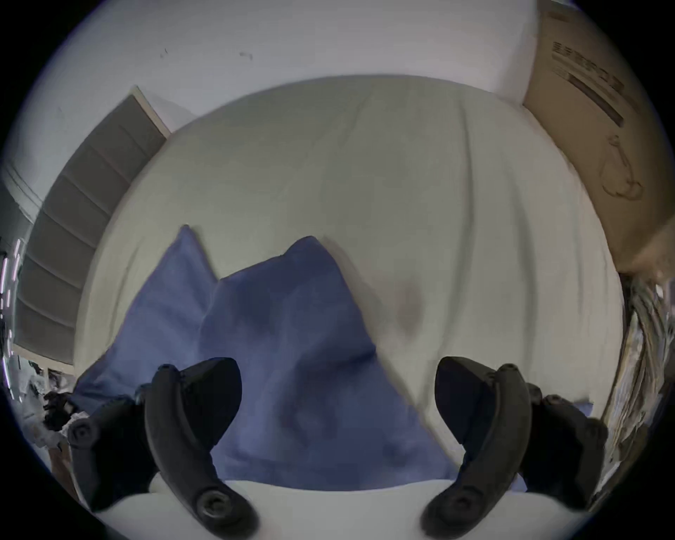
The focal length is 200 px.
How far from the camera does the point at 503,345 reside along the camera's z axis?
0.406 ft

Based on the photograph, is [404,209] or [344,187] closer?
[404,209]

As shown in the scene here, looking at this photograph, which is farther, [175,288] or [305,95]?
[305,95]

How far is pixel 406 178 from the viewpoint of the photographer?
0.662 feet

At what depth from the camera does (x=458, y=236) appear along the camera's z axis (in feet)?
0.547

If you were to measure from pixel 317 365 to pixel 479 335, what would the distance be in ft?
0.441

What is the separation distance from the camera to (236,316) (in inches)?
6.73

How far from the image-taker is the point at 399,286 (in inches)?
6.26

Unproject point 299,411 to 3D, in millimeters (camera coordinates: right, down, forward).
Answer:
(-31, 113, 133)

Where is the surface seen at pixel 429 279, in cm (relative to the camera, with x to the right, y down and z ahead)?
(7.8, 0.8, 15.7)

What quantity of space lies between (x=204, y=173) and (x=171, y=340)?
0.949ft

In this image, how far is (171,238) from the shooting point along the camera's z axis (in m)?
0.235

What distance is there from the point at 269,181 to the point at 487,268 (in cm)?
26.7

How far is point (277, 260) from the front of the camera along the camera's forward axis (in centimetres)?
18.5

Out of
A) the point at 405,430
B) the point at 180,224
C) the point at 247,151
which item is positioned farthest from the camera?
the point at 247,151

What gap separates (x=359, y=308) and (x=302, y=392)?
0.273ft

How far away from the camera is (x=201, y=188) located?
267 millimetres

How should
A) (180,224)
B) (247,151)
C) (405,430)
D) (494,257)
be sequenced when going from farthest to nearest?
1. (247,151)
2. (180,224)
3. (494,257)
4. (405,430)

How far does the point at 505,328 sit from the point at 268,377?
209 mm

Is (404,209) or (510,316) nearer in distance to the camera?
(510,316)

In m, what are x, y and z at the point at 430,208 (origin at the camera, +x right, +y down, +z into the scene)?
(0.094, -0.063, 0.183)

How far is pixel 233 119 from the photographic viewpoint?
0.382 metres

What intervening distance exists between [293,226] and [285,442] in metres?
0.203
